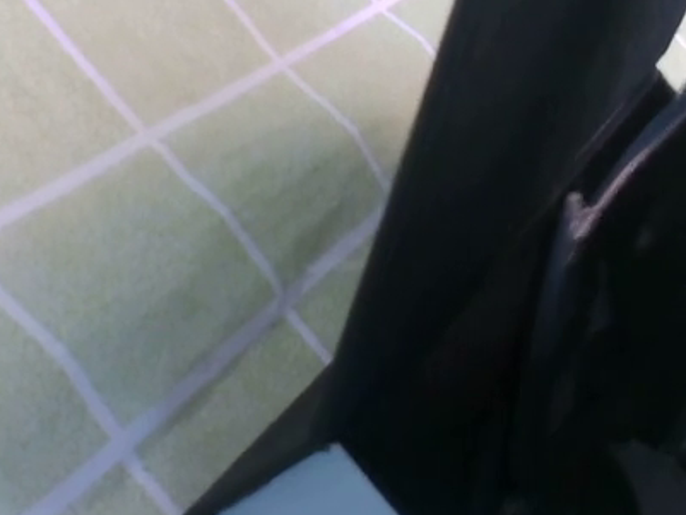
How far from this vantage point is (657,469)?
96 mm

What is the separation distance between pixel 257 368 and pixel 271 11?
0.09 meters

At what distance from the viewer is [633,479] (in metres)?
0.09

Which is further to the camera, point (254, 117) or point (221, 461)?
point (254, 117)

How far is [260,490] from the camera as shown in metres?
0.14

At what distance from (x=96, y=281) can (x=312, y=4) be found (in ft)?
0.35

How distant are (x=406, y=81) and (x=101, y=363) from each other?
122mm

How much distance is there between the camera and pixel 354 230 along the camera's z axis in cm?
21.2

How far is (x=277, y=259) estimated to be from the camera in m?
0.19

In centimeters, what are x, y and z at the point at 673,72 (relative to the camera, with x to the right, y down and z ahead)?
(10.9, -6.1, 35.9)

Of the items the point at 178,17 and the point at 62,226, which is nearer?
the point at 62,226

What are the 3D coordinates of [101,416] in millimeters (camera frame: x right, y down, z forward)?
(-36, 24, 152)

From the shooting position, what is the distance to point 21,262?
157mm

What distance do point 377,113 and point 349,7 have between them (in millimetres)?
32

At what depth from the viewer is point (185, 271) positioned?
0.578ft

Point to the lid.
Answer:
(531, 168)

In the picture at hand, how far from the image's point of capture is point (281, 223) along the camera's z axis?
19.8 cm

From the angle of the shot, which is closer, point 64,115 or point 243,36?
point 64,115
